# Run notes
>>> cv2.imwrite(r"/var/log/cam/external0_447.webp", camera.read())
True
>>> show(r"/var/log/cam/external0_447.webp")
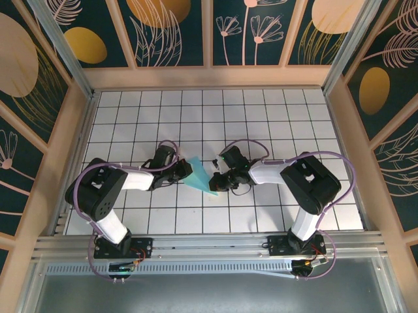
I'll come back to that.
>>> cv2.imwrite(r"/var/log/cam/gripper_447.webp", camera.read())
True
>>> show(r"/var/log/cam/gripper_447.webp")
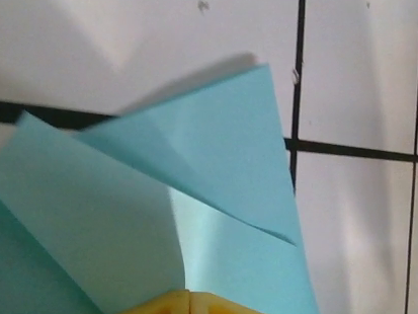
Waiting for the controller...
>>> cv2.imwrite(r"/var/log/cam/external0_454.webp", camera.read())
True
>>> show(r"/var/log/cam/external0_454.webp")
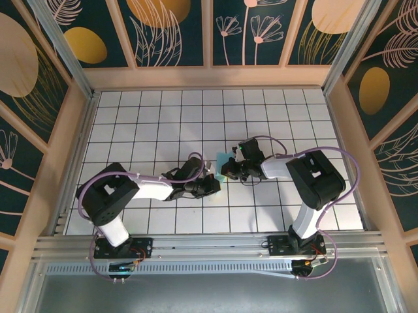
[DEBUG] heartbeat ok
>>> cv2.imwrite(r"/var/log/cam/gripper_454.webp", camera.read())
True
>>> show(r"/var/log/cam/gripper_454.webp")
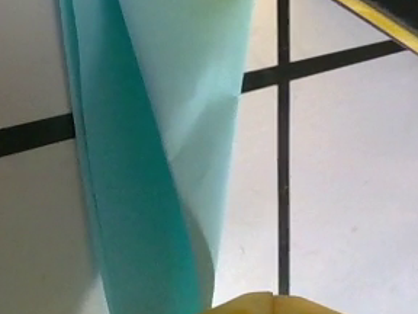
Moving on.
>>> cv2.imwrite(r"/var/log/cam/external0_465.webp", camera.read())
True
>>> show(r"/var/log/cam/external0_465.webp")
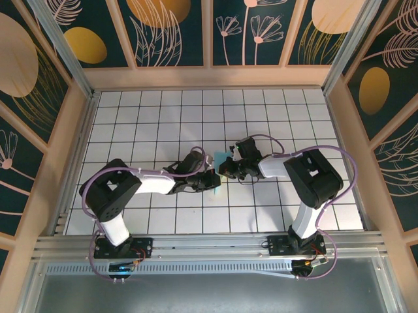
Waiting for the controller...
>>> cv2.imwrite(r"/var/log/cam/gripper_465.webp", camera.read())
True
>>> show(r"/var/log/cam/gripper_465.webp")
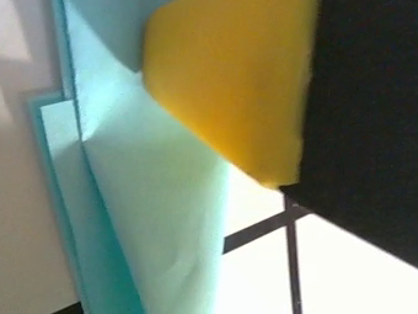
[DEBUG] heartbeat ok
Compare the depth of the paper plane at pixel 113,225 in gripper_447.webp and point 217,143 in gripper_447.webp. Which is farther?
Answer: Point 217,143 in gripper_447.webp
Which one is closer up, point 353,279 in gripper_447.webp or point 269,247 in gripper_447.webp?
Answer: Point 269,247 in gripper_447.webp
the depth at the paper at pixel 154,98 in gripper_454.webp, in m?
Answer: 0.096 m
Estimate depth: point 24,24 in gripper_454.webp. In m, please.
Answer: 0.080 m
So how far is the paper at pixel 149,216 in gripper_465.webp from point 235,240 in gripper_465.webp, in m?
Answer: 0.025 m
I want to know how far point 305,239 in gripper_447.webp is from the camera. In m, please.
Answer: 0.133 m
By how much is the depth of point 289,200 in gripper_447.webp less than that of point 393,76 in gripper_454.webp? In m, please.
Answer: 0.026 m
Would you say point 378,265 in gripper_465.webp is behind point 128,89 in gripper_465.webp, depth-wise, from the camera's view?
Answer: Yes
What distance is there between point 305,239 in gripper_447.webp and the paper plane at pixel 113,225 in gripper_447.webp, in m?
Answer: 0.074 m
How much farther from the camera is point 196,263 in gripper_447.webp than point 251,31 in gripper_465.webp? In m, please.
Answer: 0.029 m
